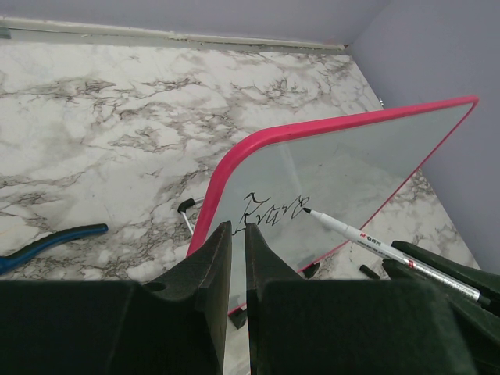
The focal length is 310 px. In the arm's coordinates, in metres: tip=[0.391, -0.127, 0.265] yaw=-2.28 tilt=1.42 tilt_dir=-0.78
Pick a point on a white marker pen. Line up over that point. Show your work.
White marker pen: pixel (375, 247)
Where the gripper would land: (140, 307)
Error right in the image ~ 0.117 m
Error up in the image ~ 0.017 m
Image right, in the arm's axes = (cos(yaw), sin(yaw)) = (cos(-2.28), sin(-2.28)) = (-0.651, -0.759)
Image up, in the arm's axes = (-sin(yaw), cos(yaw)) = (0.759, -0.651)
Move = error right * image right + error up * image up = 0.117 * (-0.651, -0.759) + 0.017 * (0.759, -0.651) = (-0.063, -0.100) m
Target = tip + move = (0.391, -0.127) + (-0.063, -0.100) = (0.328, -0.227) m
Distance to move = sqrt((-0.063)**2 + (-0.100)**2) = 0.118 m
Already lined up (within 0.02 m)? 0.118 >= 0.02, so no
